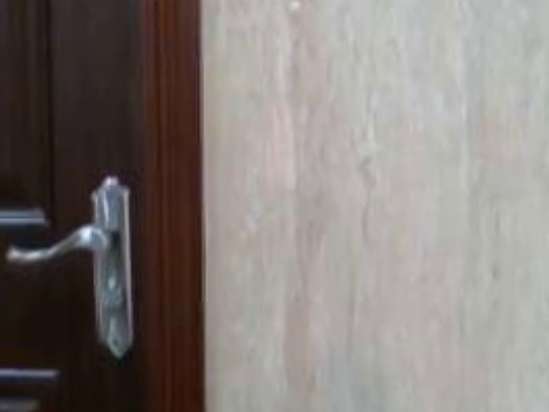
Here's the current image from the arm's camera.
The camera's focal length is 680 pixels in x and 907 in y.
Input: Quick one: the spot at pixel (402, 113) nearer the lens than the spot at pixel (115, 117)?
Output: yes
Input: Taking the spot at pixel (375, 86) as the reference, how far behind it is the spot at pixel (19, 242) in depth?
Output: approx. 116 millimeters
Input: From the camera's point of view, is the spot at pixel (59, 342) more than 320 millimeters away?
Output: yes
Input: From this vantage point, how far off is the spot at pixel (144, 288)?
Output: approx. 621 millimeters
